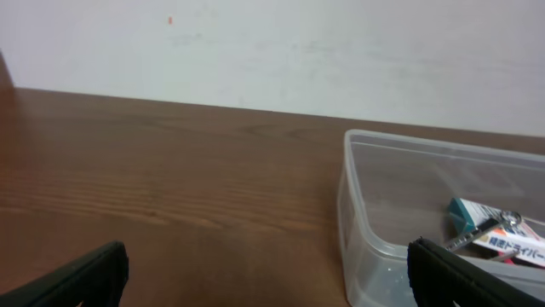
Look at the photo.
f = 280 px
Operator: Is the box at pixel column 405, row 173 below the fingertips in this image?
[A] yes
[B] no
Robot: B
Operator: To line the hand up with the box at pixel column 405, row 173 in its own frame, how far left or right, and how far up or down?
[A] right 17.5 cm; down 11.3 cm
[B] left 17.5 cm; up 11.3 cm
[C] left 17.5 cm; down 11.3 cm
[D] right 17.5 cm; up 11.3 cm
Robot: A
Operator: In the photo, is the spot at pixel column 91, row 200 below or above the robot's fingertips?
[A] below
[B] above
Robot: B
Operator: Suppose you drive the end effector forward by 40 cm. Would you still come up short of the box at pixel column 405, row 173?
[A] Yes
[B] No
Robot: B
